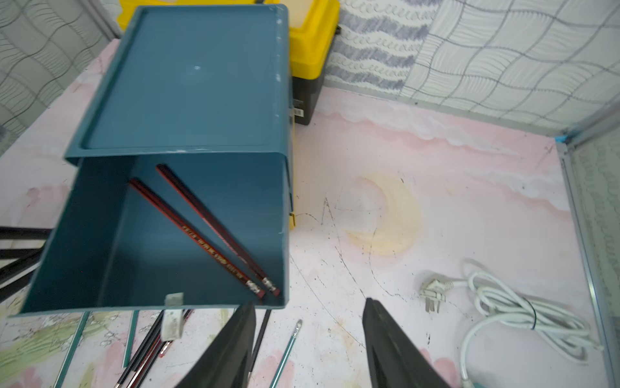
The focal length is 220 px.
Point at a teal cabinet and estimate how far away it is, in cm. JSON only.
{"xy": [188, 77], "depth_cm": 22.0}
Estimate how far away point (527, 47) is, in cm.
38.8
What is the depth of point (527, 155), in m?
0.45
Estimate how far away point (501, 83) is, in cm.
44.8
